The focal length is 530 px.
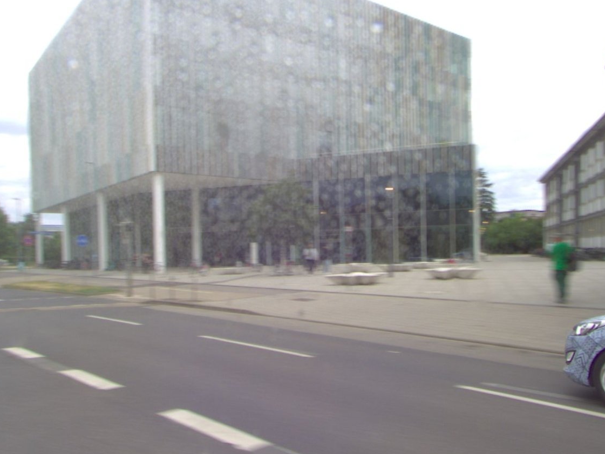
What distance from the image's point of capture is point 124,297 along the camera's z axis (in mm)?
22658

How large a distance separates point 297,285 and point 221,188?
31989 mm

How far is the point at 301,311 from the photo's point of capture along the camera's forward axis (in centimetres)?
1515

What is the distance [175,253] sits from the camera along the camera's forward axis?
56.1m

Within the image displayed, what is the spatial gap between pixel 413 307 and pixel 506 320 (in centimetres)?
324

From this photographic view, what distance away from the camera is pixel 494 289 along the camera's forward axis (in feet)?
60.7

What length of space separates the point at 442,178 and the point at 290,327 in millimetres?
38777

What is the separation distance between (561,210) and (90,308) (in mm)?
66002

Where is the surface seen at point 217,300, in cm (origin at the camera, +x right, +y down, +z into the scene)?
(-301, 251, 1851)

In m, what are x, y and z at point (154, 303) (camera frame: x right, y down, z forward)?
(-5.53, 2.76, 19.45)

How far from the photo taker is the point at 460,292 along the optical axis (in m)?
18.1

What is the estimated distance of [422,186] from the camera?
4874cm

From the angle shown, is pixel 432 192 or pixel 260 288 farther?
pixel 432 192

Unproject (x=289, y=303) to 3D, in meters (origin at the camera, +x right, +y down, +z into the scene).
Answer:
(-0.45, 2.36, 16.84)

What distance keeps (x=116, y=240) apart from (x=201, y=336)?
5609 cm

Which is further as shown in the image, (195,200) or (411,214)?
(195,200)

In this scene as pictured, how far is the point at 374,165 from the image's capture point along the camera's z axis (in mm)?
49819

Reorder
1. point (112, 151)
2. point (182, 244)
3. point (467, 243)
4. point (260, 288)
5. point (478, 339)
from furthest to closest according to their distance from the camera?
point (182, 244)
point (112, 151)
point (467, 243)
point (260, 288)
point (478, 339)

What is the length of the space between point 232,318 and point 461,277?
41.1ft

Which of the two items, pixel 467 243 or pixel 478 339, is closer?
pixel 478 339

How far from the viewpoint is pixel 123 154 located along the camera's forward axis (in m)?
48.6

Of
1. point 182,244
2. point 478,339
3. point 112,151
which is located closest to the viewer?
point 478,339

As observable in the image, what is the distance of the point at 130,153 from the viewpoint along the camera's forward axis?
47.3 m
